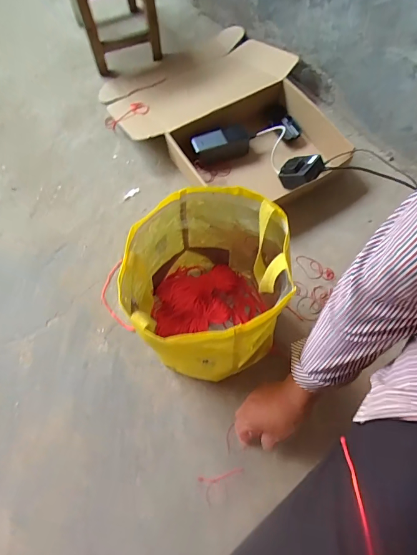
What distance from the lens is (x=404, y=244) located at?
0.335 metres

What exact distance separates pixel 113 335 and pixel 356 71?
0.729 meters

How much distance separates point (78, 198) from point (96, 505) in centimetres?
59.6

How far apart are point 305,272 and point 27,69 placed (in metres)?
0.993

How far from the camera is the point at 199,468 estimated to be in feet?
1.969

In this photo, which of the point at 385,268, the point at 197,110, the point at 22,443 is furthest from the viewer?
the point at 197,110

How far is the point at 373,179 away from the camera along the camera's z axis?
32.03 inches

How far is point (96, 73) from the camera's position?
3.448 feet

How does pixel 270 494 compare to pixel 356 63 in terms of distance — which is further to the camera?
pixel 356 63

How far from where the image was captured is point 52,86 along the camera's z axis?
107.4cm

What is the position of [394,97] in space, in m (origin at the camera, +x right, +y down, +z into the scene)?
(0.376, -0.364, 0.744)

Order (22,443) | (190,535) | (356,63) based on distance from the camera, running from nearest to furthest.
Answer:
(190,535) → (22,443) → (356,63)

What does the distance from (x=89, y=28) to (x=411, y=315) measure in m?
0.965

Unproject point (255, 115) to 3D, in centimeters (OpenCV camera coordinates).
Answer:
(10.8, -37.5, 85.2)

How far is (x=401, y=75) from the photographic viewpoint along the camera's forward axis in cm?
69.7

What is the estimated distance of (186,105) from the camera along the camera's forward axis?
91.1 centimetres

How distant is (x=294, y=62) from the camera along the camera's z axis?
33.55 inches

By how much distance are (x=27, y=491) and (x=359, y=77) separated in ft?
3.238

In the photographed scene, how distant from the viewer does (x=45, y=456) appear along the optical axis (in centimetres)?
61.1

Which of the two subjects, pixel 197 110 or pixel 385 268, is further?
pixel 197 110

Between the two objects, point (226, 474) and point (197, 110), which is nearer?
point (226, 474)

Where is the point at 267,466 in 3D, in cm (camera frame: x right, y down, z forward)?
(9.4, 30.2, 58.8)

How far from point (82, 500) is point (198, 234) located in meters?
0.473
